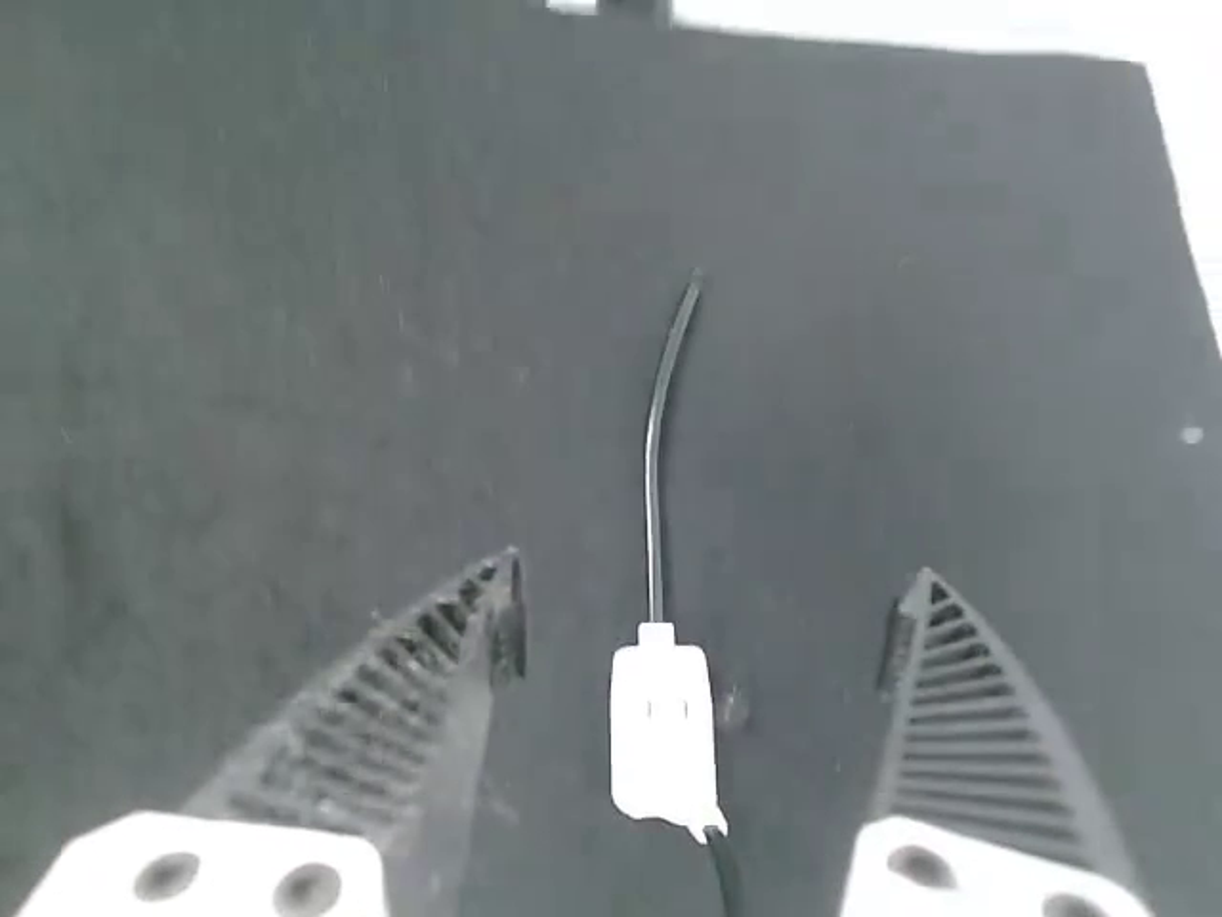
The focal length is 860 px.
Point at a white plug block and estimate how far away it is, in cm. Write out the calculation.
Position in the image: (663, 763)
Opposite edges: (647, 623), (670, 822)
Apparent size = √((670 - 647)² + (822 - 623)²) = 200 px
Physical size ≈ 6.2 cm
Depth = focal length · physical size / apparent size = 860 · 6.2 / 200 = 26.7 cm
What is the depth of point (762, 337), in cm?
34.3
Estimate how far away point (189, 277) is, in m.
0.288
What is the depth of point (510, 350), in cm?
31.0
